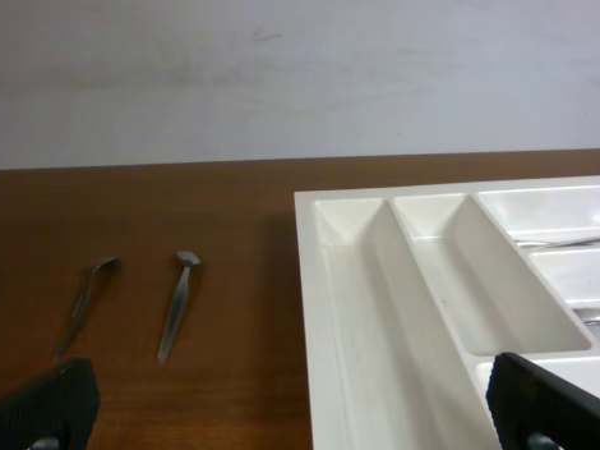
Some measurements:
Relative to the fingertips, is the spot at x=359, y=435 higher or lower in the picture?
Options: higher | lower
lower
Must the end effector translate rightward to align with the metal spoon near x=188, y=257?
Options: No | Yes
No
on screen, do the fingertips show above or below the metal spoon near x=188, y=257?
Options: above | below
below
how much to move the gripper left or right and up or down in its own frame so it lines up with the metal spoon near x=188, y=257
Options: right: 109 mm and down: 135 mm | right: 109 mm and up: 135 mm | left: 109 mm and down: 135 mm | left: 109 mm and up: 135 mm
left: 109 mm and down: 135 mm
